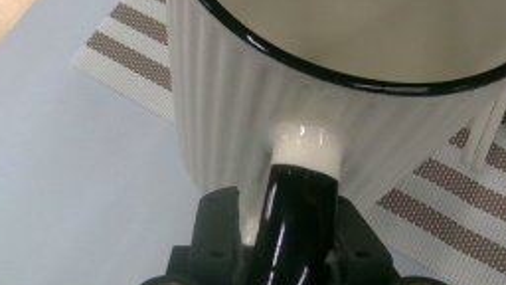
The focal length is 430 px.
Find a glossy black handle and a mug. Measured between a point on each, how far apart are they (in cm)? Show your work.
Glossy black handle: at (295, 240), depth ≈ 7.2 cm
Mug: at (350, 113), depth ≈ 6.7 cm
Gap across the image ≈ 2.2 cm
Depth gap = 7.2 − 6.7 = 0.5 cm
Total distance = √(gap across the image² + depth gap²) = √(2.2² + 0.5²) = 2.3 cm
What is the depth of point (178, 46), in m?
0.082
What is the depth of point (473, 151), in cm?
17.1
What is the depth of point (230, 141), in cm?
9.0
